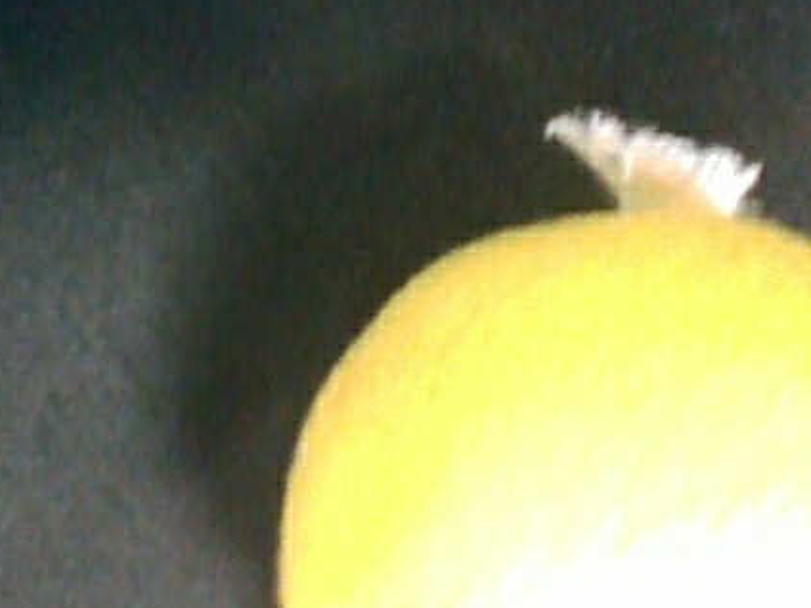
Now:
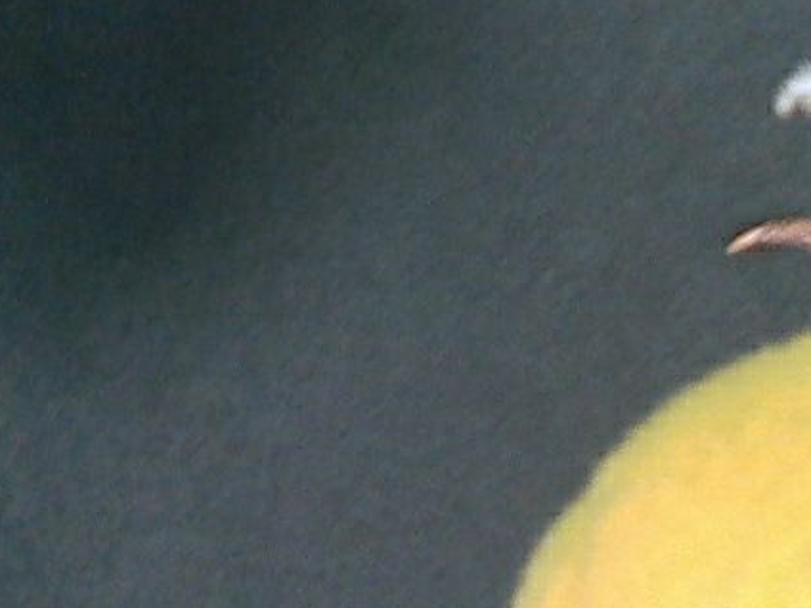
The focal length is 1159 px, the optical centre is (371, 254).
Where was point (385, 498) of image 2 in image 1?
hidden
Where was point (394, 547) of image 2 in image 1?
hidden
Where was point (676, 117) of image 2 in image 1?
out of view
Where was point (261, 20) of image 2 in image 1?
out of view
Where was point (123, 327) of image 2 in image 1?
[318, 63]
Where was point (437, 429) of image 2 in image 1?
hidden
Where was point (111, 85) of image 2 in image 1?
out of view
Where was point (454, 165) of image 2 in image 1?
out of view
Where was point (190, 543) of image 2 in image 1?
hidden
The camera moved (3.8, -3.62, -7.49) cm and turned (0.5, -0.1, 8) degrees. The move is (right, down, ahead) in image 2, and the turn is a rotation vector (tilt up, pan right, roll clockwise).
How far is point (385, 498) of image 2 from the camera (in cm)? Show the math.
Same point in image 1: hidden, so can't triangulate
Estimated depth ≈ 22.2 cm
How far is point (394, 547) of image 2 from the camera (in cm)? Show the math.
Same point in image 1: hidden, so can't triangulate
Estimated depth ≈ 22.2 cm
